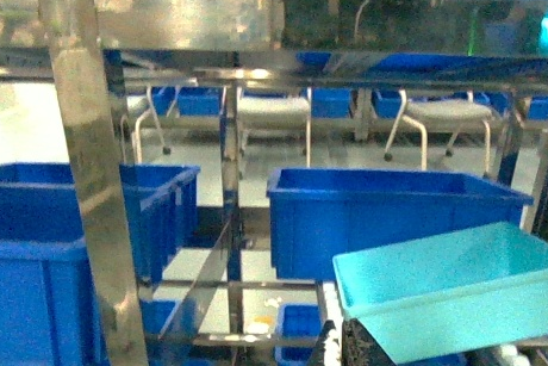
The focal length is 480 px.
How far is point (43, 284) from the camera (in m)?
0.493
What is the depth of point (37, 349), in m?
0.522
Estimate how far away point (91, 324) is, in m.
0.538
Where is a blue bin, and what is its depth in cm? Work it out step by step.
Location: (305, 216)
Edges: (272, 224), (483, 224)
Size in pixels = 483 - 272 = 211 px
Actual size ≈ 39.0 cm
Distance from the camera = focal length * actual size / size in pixels = 480 * 39.0 / 211 = 88.7 cm
